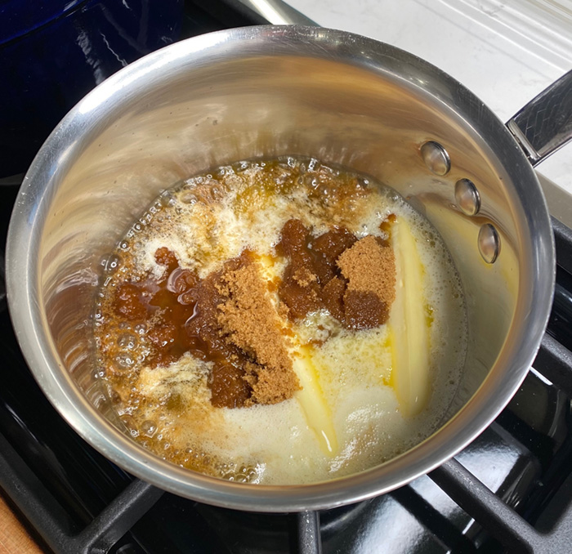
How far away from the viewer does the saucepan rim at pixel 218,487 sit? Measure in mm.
About 256 millimetres.

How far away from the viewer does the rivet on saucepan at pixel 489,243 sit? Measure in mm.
About 317 millimetres.

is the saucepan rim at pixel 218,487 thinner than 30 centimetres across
Yep.

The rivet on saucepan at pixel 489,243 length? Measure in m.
About 0.015 metres.

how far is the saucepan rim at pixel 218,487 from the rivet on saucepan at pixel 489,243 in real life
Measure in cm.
About 13.4 centimetres.

